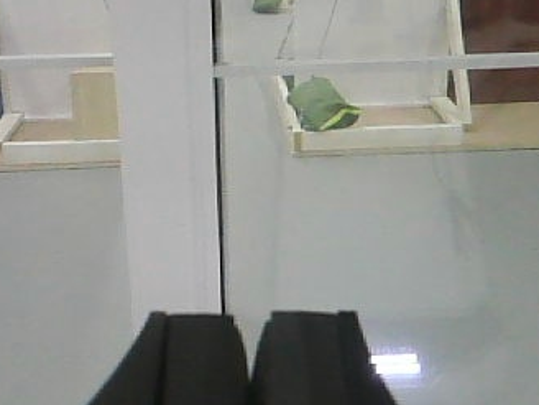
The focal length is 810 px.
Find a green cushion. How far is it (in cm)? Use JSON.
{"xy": [319, 106], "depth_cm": 60.3}
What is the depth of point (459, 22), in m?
0.592
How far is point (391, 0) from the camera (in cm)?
58.2
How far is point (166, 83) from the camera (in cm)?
56.8
